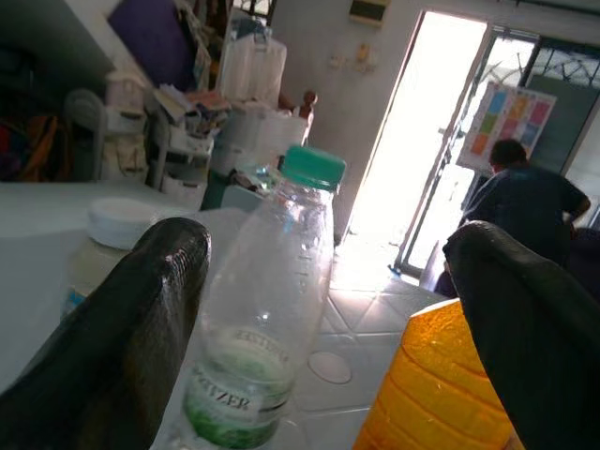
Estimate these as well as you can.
**Compare the depth of the spot at (202, 263) and the spot at (236, 372). Which is farther? Use a full sentence.**
For the spot at (202, 263) versus the spot at (236, 372), the deeper object is the spot at (236, 372).

**Compute the depth of the orange juice bottle at (442, 394) in camera coordinates. A rough figure will do. Use a full sentence.**
Seen from the camera, the orange juice bottle at (442, 394) lies at a depth of 7 in.

**Tell me how far into the scene the spot at (321, 355) sits, measured from the camera. A rough figure will do. Use a full sentence.**
The spot at (321, 355) lies at roughly 16 in from the camera.

**Estimate the true distance between the orange juice bottle at (442, 394) and the spot at (202, 263). A rough figure will do. Use a full sentence.**
The orange juice bottle at (442, 394) and the spot at (202, 263) are 6 in apart.

**Is the spot at (304, 242) less than 6 in out from the lens? Write 1 for yes and 0 for no.**
0

**Of the two, the spot at (107, 292) and the spot at (230, 360), which one is farther back? Use a full sentence.**
When the spot at (107, 292) and the spot at (230, 360) are compared by camera distance, the farther is the spot at (230, 360).

**Report the depth value at the spot at (105, 281). A rough figure will do. Use a full sentence.**
The estimated depth of the spot at (105, 281) from the camera is 3 in.

**Using depth, how far is the spot at (107, 292) from the spot at (321, 355)? A rough figure will do. Use a full sentence.**
In the real scene, the spot at (107, 292) and the spot at (321, 355) are separated by 15 in, point to point.

